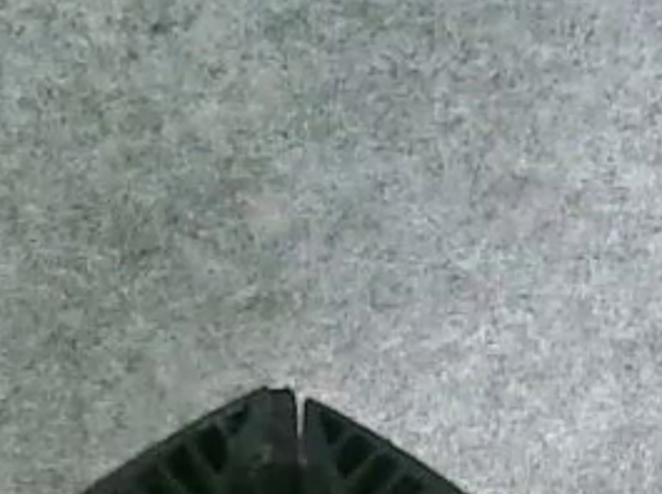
The spot at (463, 233) appears at a camera distance of 0.25 m.
Between the spot at (41, 43) and the spot at (301, 450), the one that lies farther from the camera is the spot at (41, 43).
The scene depth at the spot at (226, 245) is 0.24 m.
Between the spot at (301, 450) and the spot at (463, 233), the distance is 0.13 m.
The z-distance from the camera to the spot at (86, 400) is 0.25 m.
The straight-line distance between the spot at (41, 43) and the spot at (41, 303) is 0.06 m.
